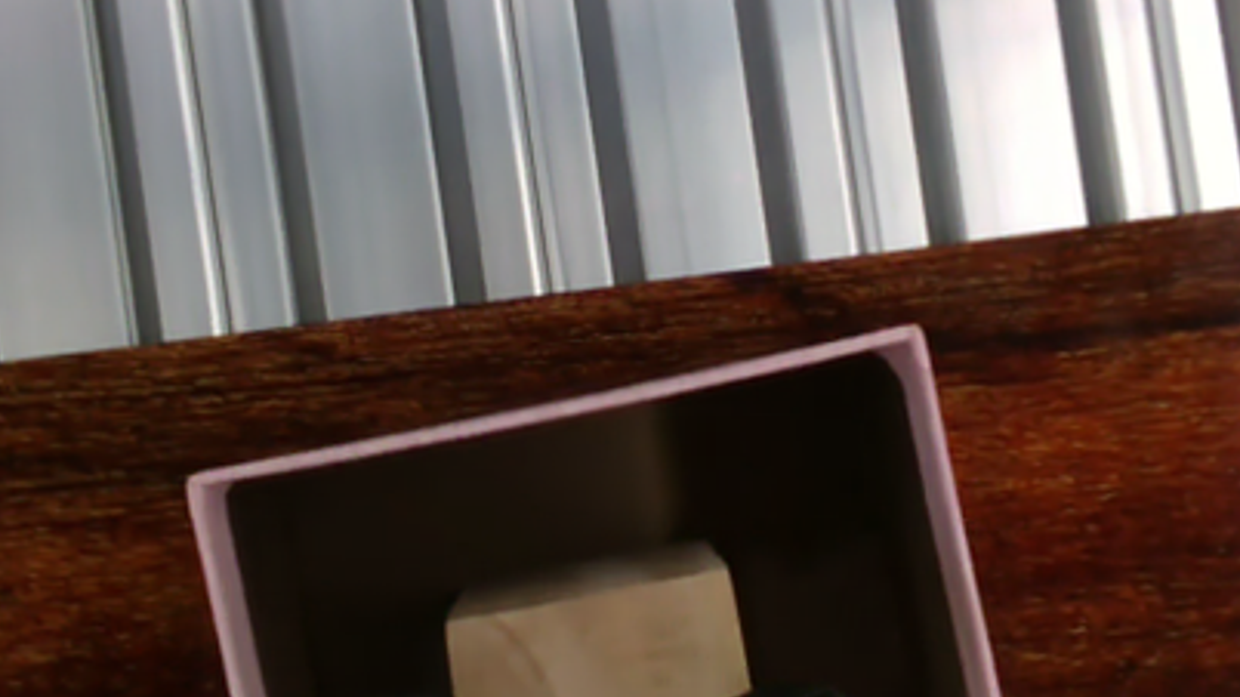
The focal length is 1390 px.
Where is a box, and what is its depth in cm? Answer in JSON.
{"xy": [942, 504], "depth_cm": 27.7}
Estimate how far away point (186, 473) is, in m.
0.344
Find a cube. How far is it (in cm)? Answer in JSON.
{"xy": [593, 636], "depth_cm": 28.2}
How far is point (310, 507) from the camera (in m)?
0.341
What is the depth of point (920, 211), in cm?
35.2
